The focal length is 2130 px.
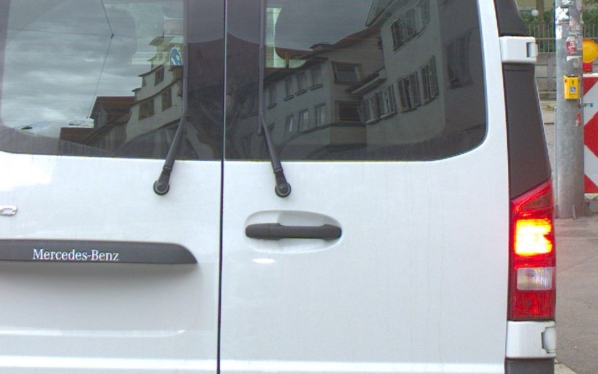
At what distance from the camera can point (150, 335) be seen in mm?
5468

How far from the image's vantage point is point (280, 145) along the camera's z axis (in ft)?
17.8

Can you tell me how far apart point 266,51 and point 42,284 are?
2.71 ft

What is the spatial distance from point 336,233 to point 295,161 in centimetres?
21

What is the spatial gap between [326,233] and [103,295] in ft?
1.93

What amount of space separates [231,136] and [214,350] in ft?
1.80

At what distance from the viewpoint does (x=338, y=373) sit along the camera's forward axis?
551 centimetres

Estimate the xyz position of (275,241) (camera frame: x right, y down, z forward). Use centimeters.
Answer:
(-6, 14, 548)

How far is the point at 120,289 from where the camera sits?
5.46m

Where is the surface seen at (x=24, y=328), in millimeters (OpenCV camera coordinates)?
(-697, 358, 5404)

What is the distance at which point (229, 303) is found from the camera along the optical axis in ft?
18.0

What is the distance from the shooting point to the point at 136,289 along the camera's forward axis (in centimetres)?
547

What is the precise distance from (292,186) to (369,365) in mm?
505

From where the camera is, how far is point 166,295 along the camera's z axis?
214 inches

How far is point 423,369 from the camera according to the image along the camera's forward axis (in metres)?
5.49

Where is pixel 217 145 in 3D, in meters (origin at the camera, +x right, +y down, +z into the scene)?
(-0.21, -0.10, 5.43)

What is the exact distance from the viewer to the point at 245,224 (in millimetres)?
5432
